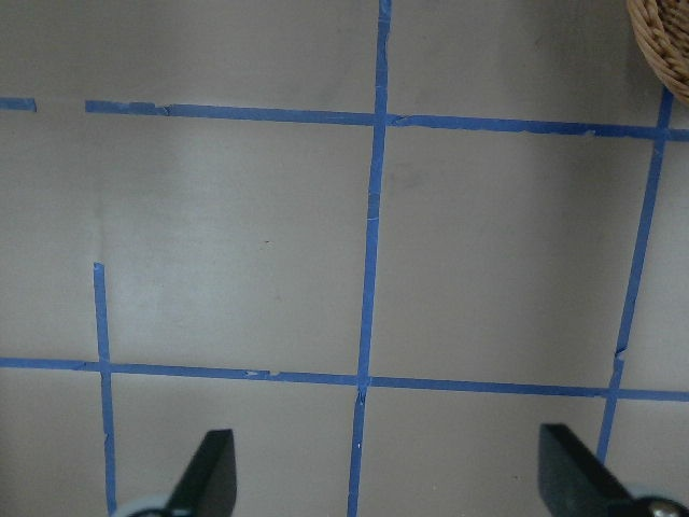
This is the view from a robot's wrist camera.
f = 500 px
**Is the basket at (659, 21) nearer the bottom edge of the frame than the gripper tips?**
no

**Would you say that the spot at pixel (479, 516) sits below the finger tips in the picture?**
yes

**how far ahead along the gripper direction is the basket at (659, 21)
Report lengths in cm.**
19.7 centimetres

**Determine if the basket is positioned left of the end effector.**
no

